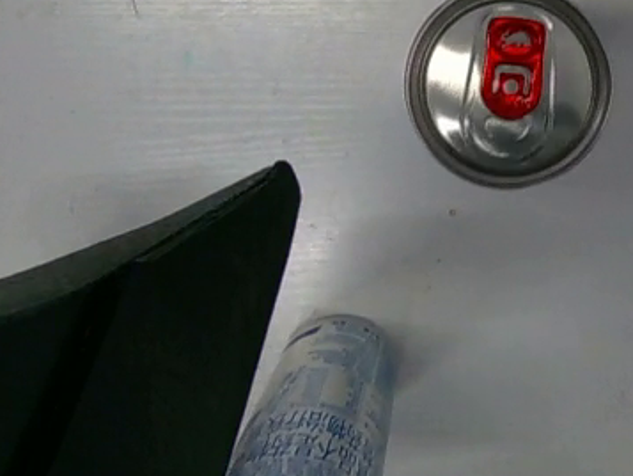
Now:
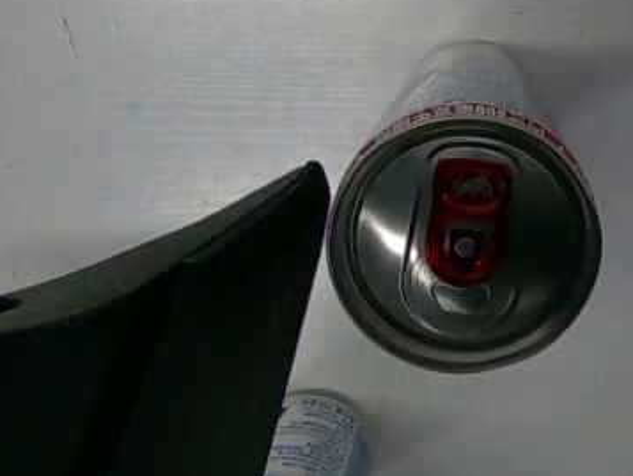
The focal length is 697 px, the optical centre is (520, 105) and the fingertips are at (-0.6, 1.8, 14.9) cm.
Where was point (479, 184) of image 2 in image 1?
[521, 37]
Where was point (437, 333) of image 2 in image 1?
[487, 157]
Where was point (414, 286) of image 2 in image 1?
[470, 120]
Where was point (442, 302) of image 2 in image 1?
[491, 134]
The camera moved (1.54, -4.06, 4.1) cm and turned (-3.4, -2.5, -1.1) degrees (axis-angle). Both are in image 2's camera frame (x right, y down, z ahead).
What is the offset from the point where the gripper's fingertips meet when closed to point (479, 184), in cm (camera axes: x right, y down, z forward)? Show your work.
Same point in image 1: (521, 37)
Lens distortion: small
Corrected for the turn = (521, 37) rotated by (3.4, 2.5, 1.1) degrees = (553, -5)
Disparity in y = -5 - 184 = -189 px
Pixels from centre = -5 - 105 = -110 px
Depth = (focal length * move down - pixels from centre * move ahead) / disparity = (697 * (-4.06) - (-110) * 4.1) / (-189) = (-2829.82 - (-451)) / (-189) = -2378.82 / (-189) = 12.6 cm
Right of the camera = (x - centre x) * depth / focal length = (479 - 520) * 12.6 / 697 = -0.7 cm
Down from the camera = (y - centre y) * depth / focal length = (184 - 105) * 12.6 / 697 = 1.4 cm
Offset = (right, down, depth) - fingertips = (-0.7, 1.4, 12.6) - (-0.6, 1.8, 14.9) = (-0.1, -0.4, -2.3) cm
Is that point where the fingertips would close? no
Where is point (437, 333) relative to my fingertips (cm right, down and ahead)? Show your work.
Same point in image 1: (487, 157)
Lens distortion: small
Corrected for the turn = (487, 157) rotated by (3.4, 2.5, 1.1) degrees = (517, 115)
Disparity in y = 115 - 333 = -218 px
Pixels from centre = 115 - 105 = 10 px
Depth = (focal length * move down - pixels from centre * move ahead) / disparity = (697 * (-4.06) - 10 * 4.1) / (-218) = (-2829.82 - 41) / (-218) = -2870.82 / (-218) = 13.2 cm
Right of the camera = (x - centre x) * depth / focal length = (437 - 520) * 13.2 / 697 = -1.6 cm
Down from the camera = (y - centre y) * depth / focal length = (333 - 105) * 13.2 / 697 = 4.3 cm
Offset = (right, down, depth) - fingertips = (-1.6, 4.3, 13.2) - (-0.6, 1.8, 14.9) = (-1.0, 2.5, -1.7) cm
Is that point where the fingertips would close? maybe
